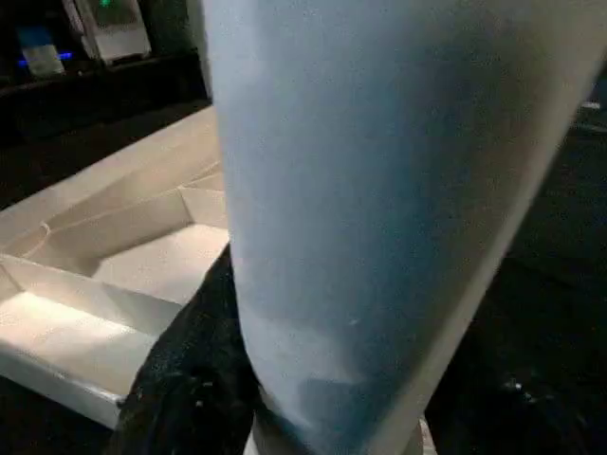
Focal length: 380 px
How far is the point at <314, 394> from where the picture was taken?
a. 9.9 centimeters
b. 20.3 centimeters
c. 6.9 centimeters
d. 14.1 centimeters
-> c
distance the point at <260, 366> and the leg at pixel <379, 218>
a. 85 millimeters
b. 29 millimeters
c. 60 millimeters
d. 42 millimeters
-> d
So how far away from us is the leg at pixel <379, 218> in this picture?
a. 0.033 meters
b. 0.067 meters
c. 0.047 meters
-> c
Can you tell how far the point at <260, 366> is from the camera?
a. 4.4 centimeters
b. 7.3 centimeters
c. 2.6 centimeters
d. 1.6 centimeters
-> b
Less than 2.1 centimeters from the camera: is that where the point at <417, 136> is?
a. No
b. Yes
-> a
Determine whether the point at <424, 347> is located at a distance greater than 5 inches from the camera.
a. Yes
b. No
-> b
